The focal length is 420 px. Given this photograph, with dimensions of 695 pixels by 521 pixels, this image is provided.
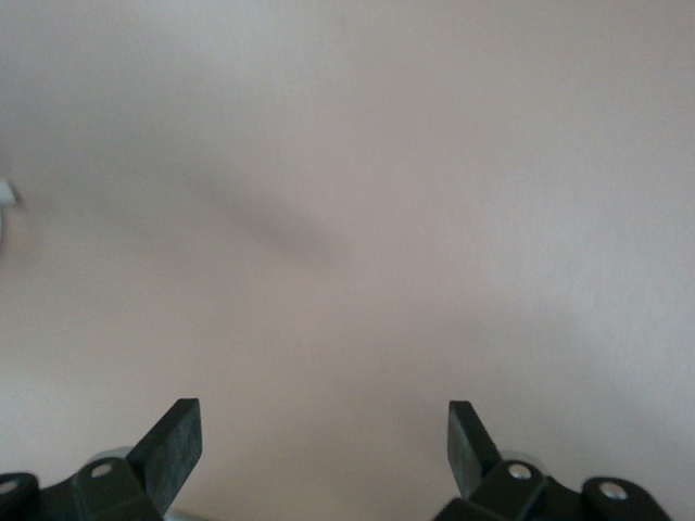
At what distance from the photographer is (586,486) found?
99mm

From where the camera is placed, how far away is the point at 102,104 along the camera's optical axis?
1.103ft

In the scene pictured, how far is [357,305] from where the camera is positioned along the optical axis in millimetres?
352

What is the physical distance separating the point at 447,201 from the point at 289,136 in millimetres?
134

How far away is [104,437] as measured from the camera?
15.65 inches

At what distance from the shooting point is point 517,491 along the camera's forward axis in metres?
0.098

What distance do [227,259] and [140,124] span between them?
129mm

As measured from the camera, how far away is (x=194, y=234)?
1.153ft

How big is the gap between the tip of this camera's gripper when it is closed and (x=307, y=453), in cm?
24.7

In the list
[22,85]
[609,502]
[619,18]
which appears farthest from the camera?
[22,85]

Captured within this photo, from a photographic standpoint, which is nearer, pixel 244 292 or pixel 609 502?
pixel 609 502

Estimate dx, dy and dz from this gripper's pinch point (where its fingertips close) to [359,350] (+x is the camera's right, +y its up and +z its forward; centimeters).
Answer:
(1.8, -1.0, 19.5)

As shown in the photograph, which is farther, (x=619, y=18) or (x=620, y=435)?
(x=620, y=435)

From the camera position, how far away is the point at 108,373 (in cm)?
38.3

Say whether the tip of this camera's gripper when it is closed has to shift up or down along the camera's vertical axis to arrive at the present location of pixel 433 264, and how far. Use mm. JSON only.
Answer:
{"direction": "up", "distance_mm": 63}

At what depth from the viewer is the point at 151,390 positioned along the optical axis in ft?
1.258

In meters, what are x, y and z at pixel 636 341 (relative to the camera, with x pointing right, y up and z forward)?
(0.232, -0.062, 0.338)

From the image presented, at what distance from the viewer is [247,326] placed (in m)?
0.364

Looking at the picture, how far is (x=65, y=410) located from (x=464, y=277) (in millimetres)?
388

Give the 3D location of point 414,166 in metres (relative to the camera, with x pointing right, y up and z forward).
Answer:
(0.049, 0.076, 0.326)

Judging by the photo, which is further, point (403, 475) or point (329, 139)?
point (403, 475)

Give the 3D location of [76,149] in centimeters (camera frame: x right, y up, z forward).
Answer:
(-22.7, 9.6, 34.5)

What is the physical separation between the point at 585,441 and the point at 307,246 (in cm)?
29.0

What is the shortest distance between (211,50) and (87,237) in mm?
189

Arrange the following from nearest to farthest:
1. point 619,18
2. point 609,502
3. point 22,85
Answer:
point 609,502
point 619,18
point 22,85

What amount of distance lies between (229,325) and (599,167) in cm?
32.2

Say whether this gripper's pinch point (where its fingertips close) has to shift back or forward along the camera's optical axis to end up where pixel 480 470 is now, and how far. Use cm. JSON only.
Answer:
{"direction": "back", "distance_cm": 4.9}
